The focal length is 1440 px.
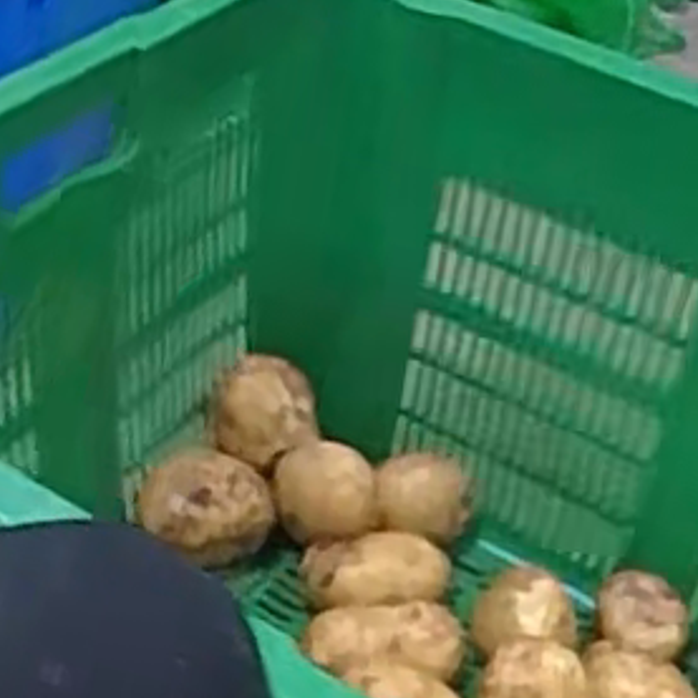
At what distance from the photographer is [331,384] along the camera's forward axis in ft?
4.052

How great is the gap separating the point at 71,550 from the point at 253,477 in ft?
1.862

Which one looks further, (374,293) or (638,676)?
(374,293)

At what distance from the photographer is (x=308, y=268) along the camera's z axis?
3.781ft

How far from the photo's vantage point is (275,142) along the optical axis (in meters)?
1.059

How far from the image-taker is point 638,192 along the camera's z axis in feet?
2.921

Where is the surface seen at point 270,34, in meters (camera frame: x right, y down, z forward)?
(-0.053, -0.214, 0.968)

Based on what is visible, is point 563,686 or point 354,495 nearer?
point 563,686

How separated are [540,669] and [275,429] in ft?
0.789

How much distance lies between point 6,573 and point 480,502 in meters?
0.660

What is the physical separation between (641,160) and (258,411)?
0.299 metres

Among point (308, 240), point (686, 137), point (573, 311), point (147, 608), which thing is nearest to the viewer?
point (147, 608)

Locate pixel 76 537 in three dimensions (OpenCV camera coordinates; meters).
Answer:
(-0.073, 0.051, 0.394)

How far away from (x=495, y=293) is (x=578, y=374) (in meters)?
0.075

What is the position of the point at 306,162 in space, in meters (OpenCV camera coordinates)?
(-0.032, -0.138, 1.061)

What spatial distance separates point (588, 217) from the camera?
0.948 metres

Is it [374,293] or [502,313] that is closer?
[502,313]

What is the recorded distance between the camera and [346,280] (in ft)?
3.768

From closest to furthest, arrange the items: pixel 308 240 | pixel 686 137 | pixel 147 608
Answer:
1. pixel 147 608
2. pixel 686 137
3. pixel 308 240

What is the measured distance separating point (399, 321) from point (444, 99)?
254 mm

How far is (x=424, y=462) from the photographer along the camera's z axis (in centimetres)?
99.1

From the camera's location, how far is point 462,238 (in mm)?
942

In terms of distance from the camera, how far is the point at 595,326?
916 mm
